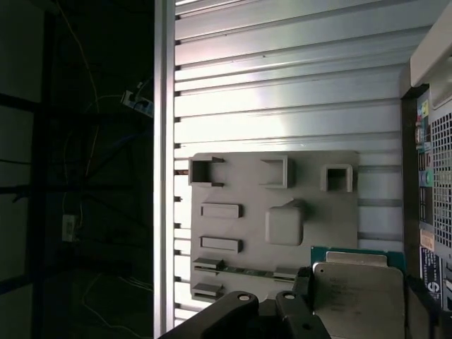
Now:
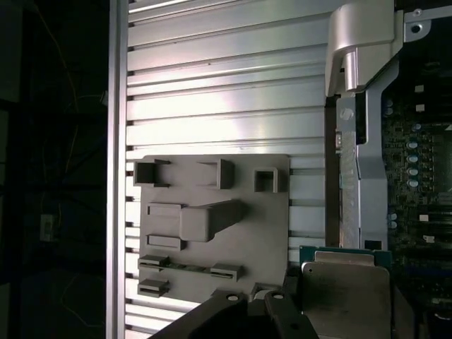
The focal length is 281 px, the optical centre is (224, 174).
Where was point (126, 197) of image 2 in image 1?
[174, 197]
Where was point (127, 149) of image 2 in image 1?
[175, 147]
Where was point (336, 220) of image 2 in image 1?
[416, 221]
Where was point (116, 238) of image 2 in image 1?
[164, 240]
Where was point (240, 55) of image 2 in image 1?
[299, 46]
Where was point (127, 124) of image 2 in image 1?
[175, 121]
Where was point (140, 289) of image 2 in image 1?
[194, 294]
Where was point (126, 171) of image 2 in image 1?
[175, 170]
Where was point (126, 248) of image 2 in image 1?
[175, 251]
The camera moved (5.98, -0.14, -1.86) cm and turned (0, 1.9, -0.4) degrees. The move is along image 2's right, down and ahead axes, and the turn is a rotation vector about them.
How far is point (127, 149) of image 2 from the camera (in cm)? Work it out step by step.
In image 1: (175, 147)
Lens distortion: small
With the camera's turn undone = (175, 147) rotated by (0, -1.9, 0.4) degrees = (166, 146)
Shift in x = 166 - 127 = 39 px
Pixels from centre = 166 - 224 = -58 px
Depth = (focal length * move right - pixels from centre * move ahead) / shift = (281 * 5.98 - (-58) * (-1.86)) / 39 = (1680.38 - 107.88) / 39 = 1572.5 / 39 = 40.3 cm
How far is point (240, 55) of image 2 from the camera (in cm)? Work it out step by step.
In image 1: (299, 46)
Lens distortion: small
With the camera's turn undone = (299, 46) rotated by (0, -1.9, 0.4) degrees = (290, 48)
Shift in x = 290 - 240 = 50 px
Pixels from centre = 290 - 224 = 66 px
Depth = (focal length * move right - pixels from centre * move ahead) / shift = (281 * 5.98 - 66 * (-1.86)) / 50 = (1680.38 - (-122.76)) / 50 = 1803.14 / 50 = 36.1 cm
